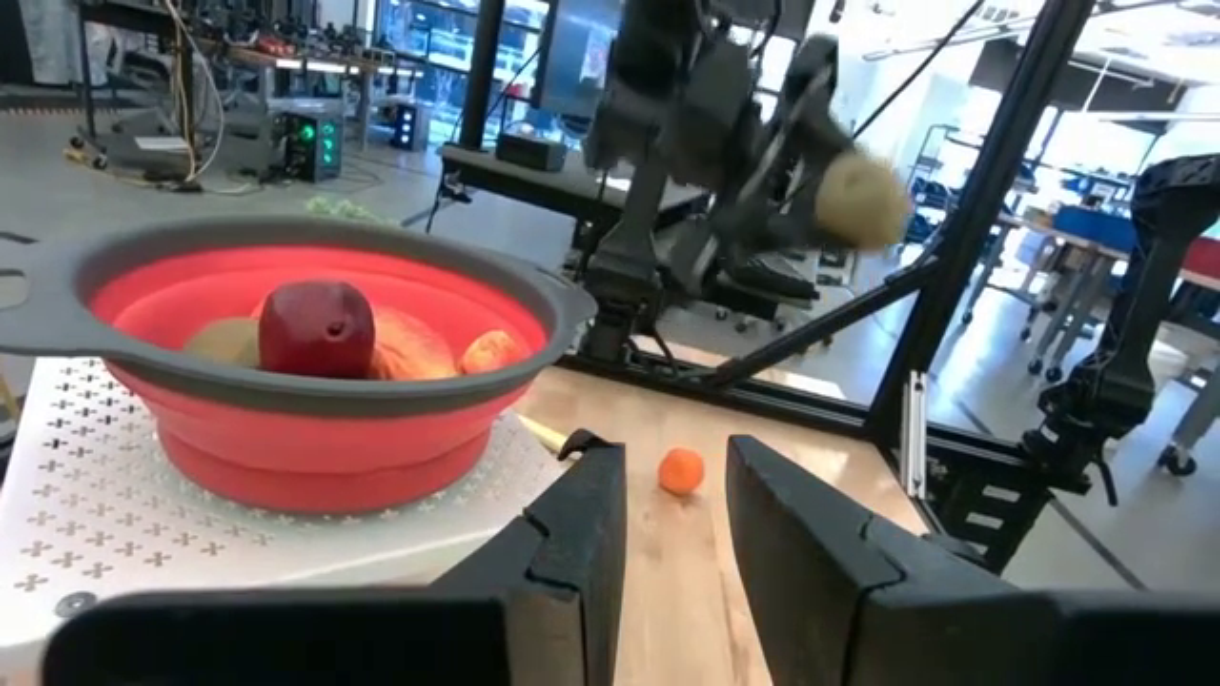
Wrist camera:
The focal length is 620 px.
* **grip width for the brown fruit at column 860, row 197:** 5.6 cm.
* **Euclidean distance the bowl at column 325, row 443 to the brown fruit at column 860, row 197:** 31.8 cm.
